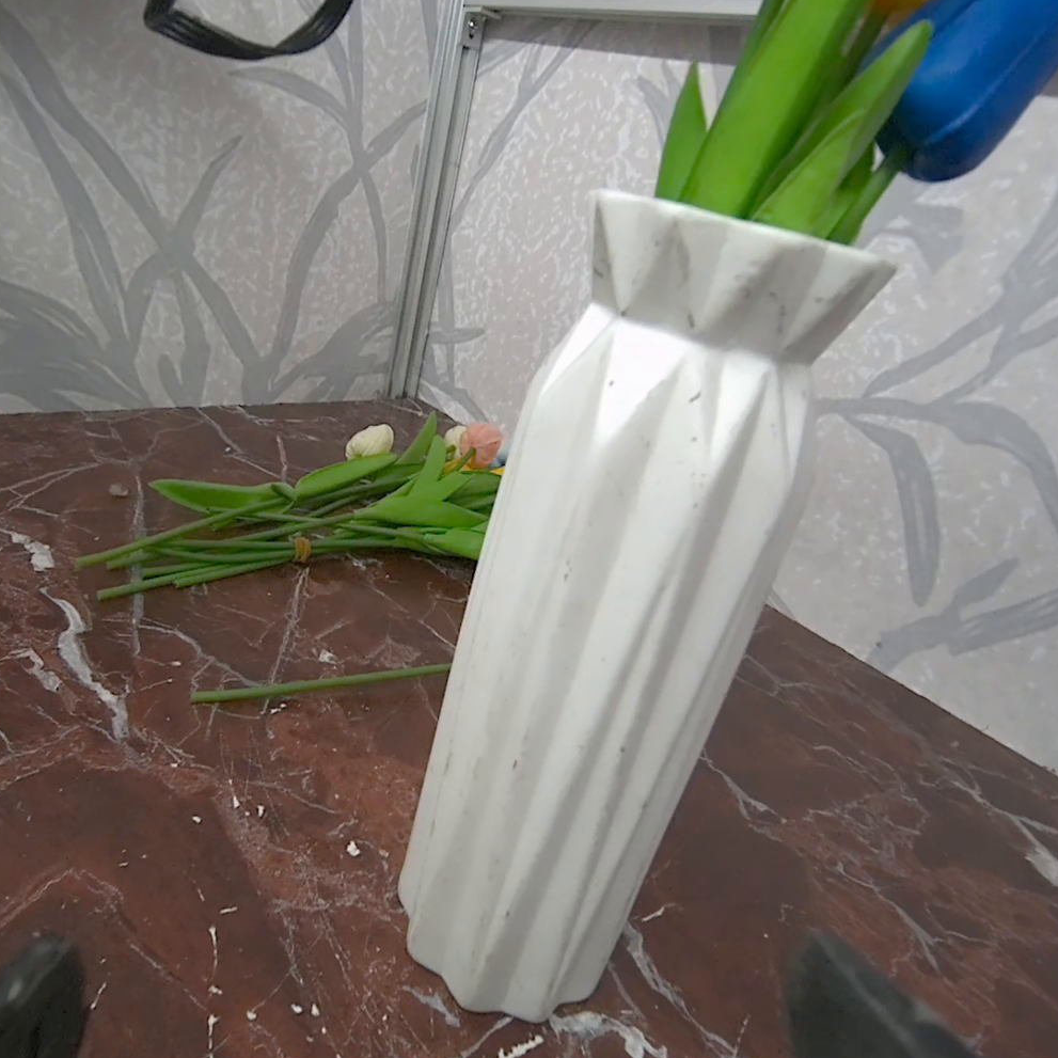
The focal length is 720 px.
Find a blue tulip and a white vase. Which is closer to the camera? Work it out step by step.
Blue tulip: pixel (1005, 15), depth ≈ 14.9 cm
White vase: pixel (657, 478), depth ≈ 16.9 cm
Compare the depths: 14.9 < 16.9
Closer to the camera: blue tulip
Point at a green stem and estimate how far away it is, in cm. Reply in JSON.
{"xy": [279, 692], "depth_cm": 36.9}
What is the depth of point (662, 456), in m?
0.167
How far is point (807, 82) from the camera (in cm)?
15.6
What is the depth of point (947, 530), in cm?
51.7
